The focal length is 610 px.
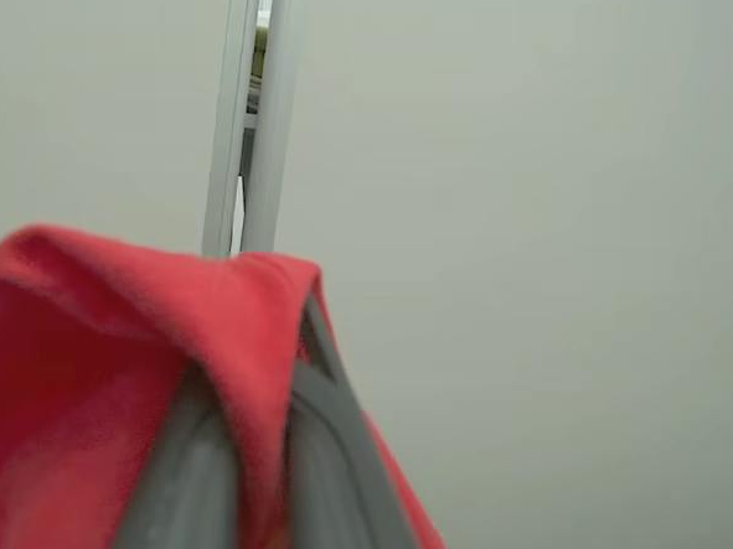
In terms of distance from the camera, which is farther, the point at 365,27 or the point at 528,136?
the point at 528,136

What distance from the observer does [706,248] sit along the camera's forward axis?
0.890 metres

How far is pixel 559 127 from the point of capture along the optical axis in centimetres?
76.1

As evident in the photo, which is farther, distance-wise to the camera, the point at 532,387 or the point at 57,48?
the point at 532,387

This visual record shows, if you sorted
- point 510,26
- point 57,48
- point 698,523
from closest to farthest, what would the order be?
point 57,48, point 510,26, point 698,523

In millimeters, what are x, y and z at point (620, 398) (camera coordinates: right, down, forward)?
(337, 167, 884)

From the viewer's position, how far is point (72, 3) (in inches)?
20.80

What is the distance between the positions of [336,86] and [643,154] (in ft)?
1.368

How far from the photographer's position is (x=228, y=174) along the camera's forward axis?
0.620 meters

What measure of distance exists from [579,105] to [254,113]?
1.298 feet

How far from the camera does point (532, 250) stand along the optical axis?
78.1cm

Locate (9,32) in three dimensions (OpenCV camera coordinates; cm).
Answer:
(-33.0, -22.5, 51.0)

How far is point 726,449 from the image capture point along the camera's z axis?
987mm

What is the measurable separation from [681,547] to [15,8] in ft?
3.726

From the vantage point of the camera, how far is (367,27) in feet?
2.123

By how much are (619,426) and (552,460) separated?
0.110 meters

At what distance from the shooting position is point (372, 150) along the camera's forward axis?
26.61 inches

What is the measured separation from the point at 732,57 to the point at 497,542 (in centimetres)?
70.4

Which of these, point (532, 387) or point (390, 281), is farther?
point (532, 387)

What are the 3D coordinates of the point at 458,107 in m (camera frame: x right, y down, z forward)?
(0.100, -0.189, 0.705)

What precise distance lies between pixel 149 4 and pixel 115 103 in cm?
10.2

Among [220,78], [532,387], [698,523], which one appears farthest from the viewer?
[698,523]

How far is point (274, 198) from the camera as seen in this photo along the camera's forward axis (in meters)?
0.643
